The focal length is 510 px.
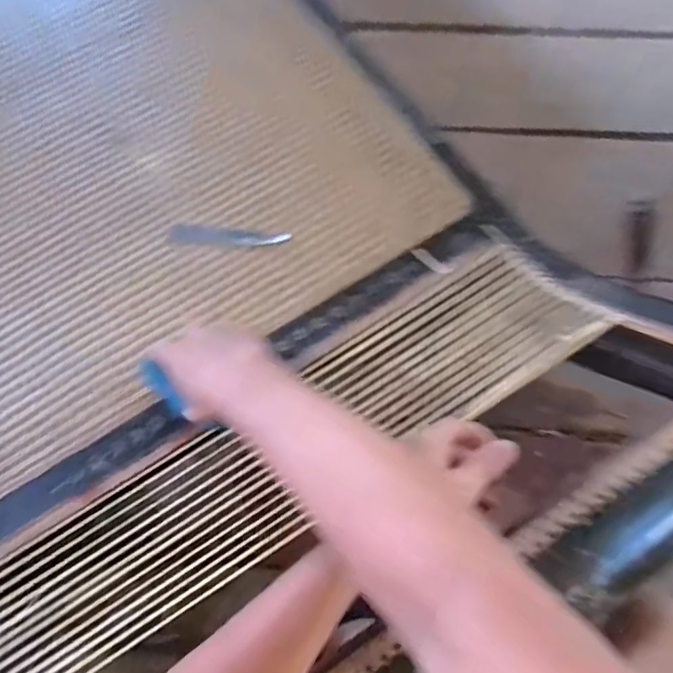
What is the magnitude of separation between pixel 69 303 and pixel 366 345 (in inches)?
13.77

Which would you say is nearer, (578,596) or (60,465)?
(578,596)

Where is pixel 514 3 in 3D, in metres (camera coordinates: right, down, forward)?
(0.389, -0.732, 1.245)

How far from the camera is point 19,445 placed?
524 millimetres

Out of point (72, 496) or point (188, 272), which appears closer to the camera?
point (72, 496)

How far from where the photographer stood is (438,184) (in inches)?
25.47

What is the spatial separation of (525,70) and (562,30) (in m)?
0.10

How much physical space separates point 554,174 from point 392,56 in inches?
18.46

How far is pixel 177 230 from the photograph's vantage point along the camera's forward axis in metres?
0.62

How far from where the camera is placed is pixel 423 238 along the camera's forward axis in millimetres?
624

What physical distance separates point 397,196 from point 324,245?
109mm

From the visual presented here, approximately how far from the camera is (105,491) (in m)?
0.51

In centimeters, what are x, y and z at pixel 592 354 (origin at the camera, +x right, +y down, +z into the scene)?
(29.2, 2.5, 60.3)

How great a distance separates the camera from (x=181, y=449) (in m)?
0.52

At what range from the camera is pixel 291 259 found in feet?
2.00

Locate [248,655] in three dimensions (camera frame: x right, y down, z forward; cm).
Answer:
(-5.5, 19.8, 29.2)

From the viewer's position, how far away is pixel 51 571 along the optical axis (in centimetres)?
47.0

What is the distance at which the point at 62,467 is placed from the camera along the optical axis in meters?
0.52

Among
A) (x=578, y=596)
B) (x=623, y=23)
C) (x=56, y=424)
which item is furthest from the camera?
(x=623, y=23)

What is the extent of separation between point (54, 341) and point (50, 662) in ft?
1.08

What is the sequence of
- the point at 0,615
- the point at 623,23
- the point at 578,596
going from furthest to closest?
the point at 623,23
the point at 0,615
the point at 578,596

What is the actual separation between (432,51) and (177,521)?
122.3 cm

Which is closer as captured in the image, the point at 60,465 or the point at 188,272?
the point at 60,465
